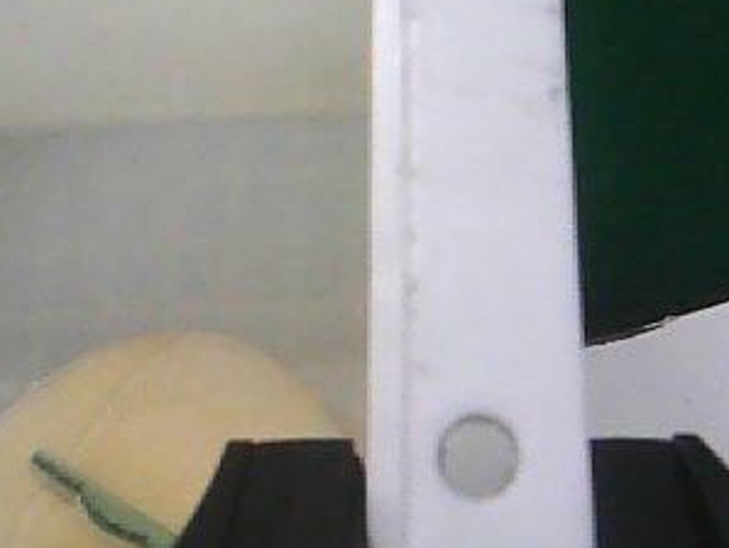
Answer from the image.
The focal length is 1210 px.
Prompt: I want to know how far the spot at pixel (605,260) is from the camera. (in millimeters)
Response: 409 millimeters

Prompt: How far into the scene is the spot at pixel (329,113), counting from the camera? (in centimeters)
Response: 37.8 centimeters

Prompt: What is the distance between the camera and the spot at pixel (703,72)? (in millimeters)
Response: 441 millimeters

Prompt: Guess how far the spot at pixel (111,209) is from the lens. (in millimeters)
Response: 371 millimeters

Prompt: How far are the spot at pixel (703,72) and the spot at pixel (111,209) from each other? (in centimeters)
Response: 22.1 centimeters

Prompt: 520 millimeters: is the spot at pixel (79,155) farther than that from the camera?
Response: no

